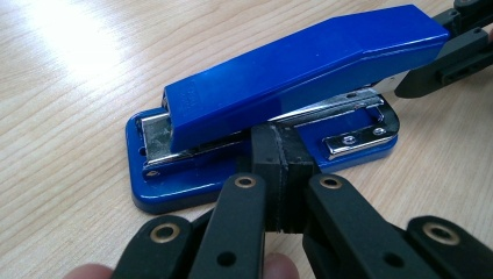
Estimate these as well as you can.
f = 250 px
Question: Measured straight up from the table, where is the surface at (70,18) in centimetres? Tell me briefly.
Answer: It's 0.0 centimeters up.

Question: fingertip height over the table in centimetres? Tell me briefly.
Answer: The drop is 1.6 centimeters.

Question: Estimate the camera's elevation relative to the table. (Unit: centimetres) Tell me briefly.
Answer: The camera is at 10.8 centimeters.

